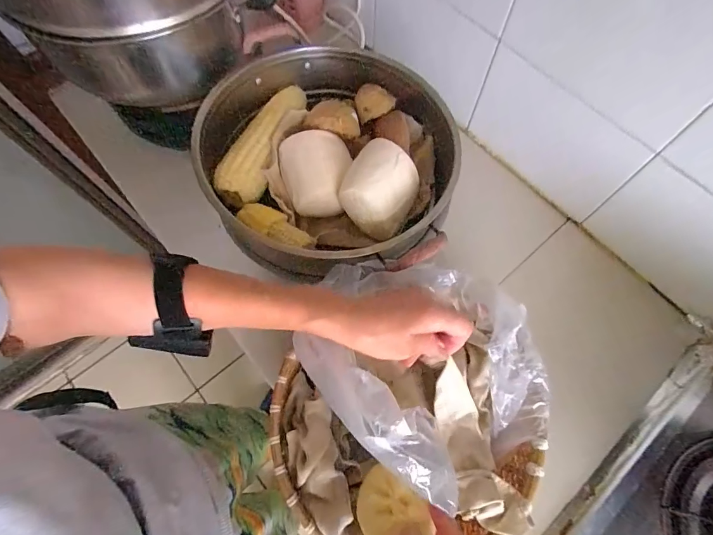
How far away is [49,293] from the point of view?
0.262 m

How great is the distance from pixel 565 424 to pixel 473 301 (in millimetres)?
303

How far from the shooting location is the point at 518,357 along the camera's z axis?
40.1 cm

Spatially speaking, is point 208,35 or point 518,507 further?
point 208,35

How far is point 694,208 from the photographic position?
0.494 metres

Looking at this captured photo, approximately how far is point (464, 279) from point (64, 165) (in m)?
0.918

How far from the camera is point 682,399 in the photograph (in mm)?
484

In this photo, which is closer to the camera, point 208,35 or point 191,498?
point 191,498

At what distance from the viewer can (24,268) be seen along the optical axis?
0.258 metres

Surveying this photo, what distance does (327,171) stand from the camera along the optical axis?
470 mm

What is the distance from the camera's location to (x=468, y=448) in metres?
0.387

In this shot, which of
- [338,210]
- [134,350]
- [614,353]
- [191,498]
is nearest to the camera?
[191,498]

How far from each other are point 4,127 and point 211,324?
76.1 centimetres

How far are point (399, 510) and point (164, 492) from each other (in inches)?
8.40

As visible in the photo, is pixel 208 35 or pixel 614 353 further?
pixel 614 353

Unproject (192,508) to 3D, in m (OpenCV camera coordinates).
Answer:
(-0.153, 0.228, 0.344)

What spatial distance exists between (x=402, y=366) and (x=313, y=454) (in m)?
0.141

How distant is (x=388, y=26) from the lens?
0.860 m

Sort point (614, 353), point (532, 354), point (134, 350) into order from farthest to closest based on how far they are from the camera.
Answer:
point (134, 350) > point (614, 353) > point (532, 354)

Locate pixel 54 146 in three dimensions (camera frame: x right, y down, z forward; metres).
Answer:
(-0.634, -0.254, 0.820)

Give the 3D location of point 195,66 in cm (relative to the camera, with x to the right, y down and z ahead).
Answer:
(-20.4, -25.5, 49.3)

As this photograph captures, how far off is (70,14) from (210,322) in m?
0.363

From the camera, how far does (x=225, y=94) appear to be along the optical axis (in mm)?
509
